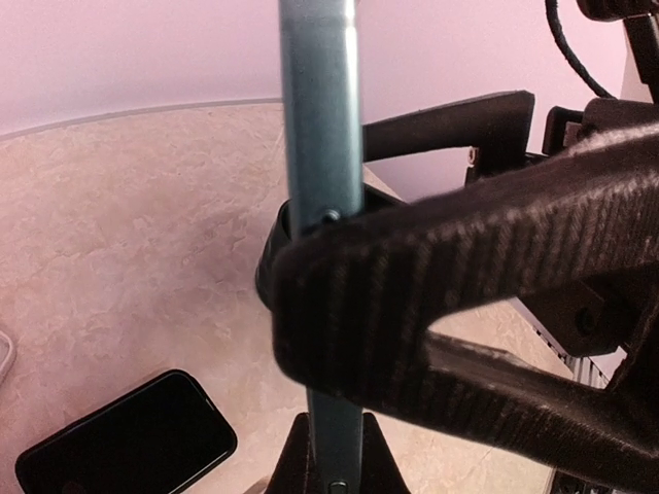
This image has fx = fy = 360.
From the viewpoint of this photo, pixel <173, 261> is 316 millimetres away.
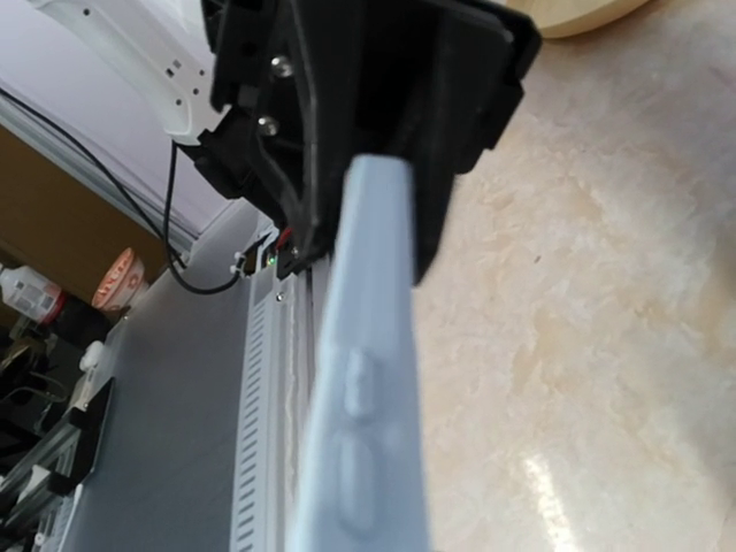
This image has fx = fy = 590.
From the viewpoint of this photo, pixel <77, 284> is 1641 millimetres away.
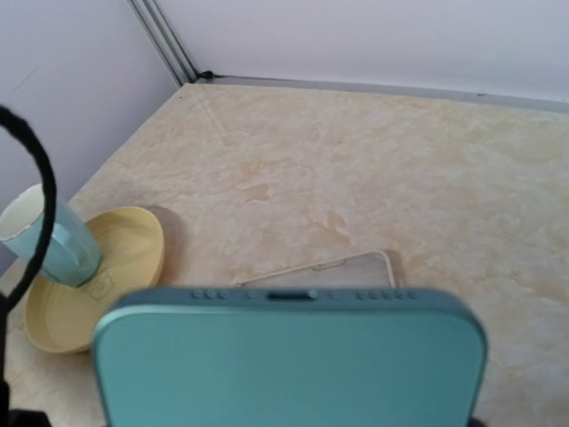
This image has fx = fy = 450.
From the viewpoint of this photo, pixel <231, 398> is 73 millimetres away.
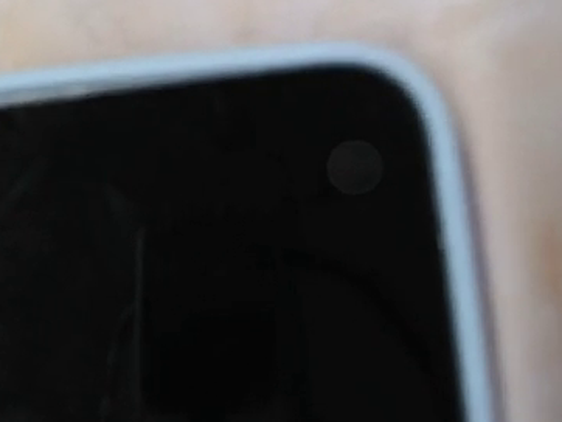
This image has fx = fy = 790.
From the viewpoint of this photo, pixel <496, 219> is 117 millimetres away.
